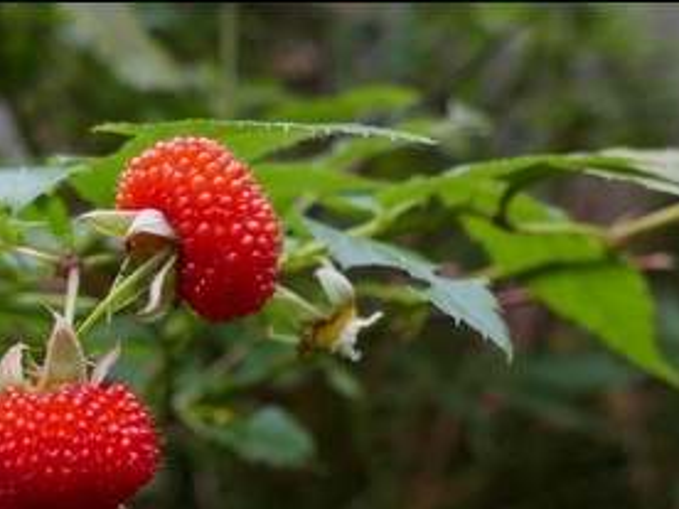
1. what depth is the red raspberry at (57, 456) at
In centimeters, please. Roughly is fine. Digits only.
19
